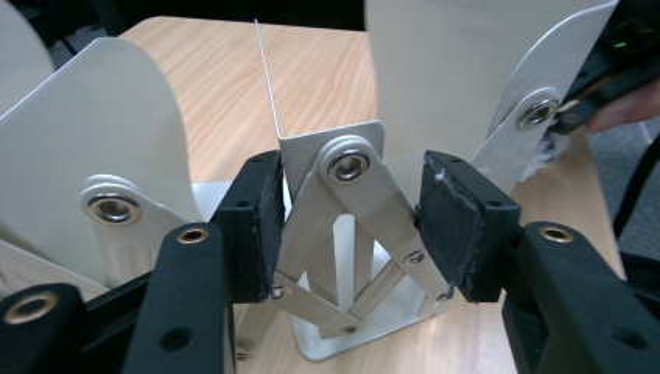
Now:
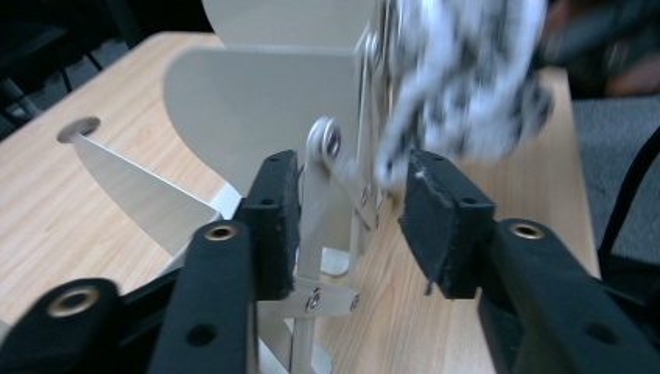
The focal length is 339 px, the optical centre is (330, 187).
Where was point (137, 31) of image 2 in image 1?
[119, 19]
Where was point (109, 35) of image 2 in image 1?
[86, 22]
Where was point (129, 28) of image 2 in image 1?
[110, 15]
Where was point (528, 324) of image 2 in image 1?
on the gripper
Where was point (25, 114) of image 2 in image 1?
out of view
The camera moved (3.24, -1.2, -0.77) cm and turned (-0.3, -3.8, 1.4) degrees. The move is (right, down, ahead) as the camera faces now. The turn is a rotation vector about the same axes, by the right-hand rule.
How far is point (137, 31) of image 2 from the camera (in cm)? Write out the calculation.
Match in image 1: (119, 19)
Lens distortion: small
Without the rotation = (119, 19) rotated by (0.3, 3.8, -1.4) degrees = (145, 28)
Parallax in x = 145 - 137 = 8 px, too small to triangulate
Depth ≈ 136.9 cm
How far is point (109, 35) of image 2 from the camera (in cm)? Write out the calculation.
Match in image 1: (86, 22)
Lens distortion: small
Without the rotation = (86, 22) rotated by (0.3, 3.8, -1.4) degrees = (114, 33)
Parallax in x = 114 - 109 = 5 px, too small to triangulate
Depth ≈ 198.6 cm
